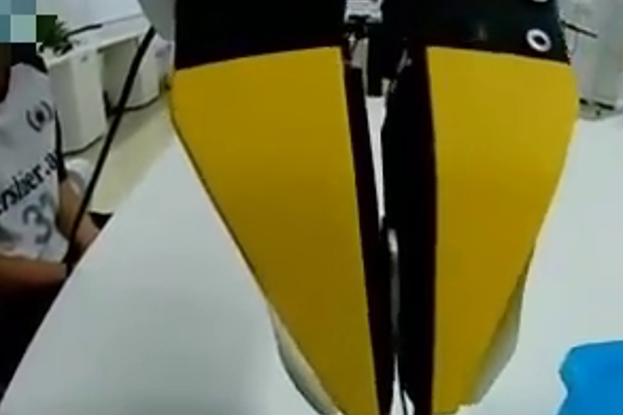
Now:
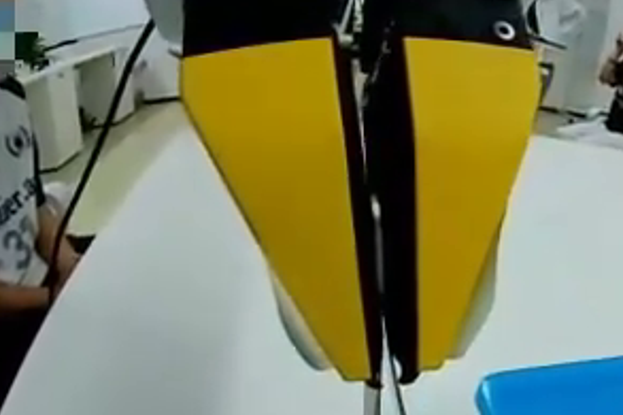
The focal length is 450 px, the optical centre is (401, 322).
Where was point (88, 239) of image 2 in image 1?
[105, 217]
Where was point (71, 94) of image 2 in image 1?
[94, 78]
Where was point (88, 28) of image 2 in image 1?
[112, 13]
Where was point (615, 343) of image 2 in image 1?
out of view
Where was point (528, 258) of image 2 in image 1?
[582, 235]
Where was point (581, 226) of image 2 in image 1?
out of view
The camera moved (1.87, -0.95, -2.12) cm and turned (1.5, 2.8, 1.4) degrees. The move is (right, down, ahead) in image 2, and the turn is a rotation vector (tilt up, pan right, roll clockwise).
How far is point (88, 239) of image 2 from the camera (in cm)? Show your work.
In image 1: (105, 217)
Lens distortion: too large to triangulate
Depth by eye ≈ 69.4 cm
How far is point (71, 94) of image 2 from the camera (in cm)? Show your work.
In image 1: (94, 78)
Lens distortion: too large to triangulate
Depth by eye ≈ 219.9 cm
